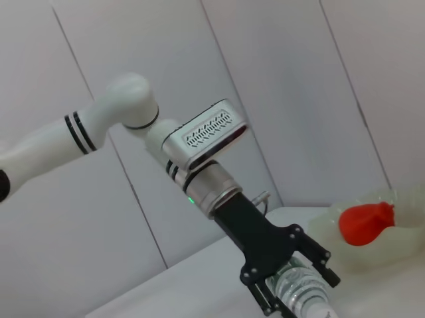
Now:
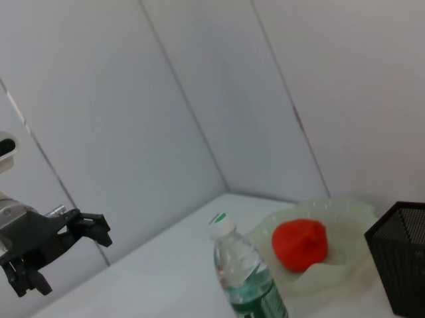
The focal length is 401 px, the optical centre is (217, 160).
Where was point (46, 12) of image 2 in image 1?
[129, 32]
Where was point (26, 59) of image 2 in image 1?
[109, 71]
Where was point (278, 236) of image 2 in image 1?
[346, 219]
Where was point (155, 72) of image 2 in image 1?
[218, 89]
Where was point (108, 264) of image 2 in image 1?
[167, 267]
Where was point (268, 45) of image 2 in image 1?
[334, 47]
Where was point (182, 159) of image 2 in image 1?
[239, 172]
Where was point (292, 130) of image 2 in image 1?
[354, 128]
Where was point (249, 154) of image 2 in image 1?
[307, 162]
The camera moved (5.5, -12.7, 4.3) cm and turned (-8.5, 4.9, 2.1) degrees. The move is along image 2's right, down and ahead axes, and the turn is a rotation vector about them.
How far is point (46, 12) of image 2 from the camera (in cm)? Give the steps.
Match in image 1: (129, 32)
Lens distortion: small
Without the rotation = (129, 32) rotated by (8.5, -4.9, -2.1) degrees = (79, -37)
Disparity in y = -37 - 12 = -49 px
Pixels from centre = -37 - 160 = -197 px
Depth = (focal length · move down - pixels from centre · move ahead) / disparity = (401 · (-12.7) - (-197) · 4.3) / (-49) = (-5092.7 - (-847.1)) / (-49) = -4245.6 / (-49) = 86.6 cm
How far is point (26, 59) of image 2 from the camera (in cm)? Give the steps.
Match in image 1: (109, 71)
Lens distortion: small
Without the rotation = (109, 71) rotated by (8.5, -4.9, -2.1) degrees = (61, 7)
Disparity in y = 7 - 59 = -52 px
Pixels from centre = 7 - 160 = -153 px
Depth = (focal length · move down - pixels from centre · move ahead) / disparity = (401 · (-12.7) - (-153) · 4.3) / (-52) = (-5092.7 - (-657.9)) / (-52) = -4434.8 / (-52) = 85.3 cm
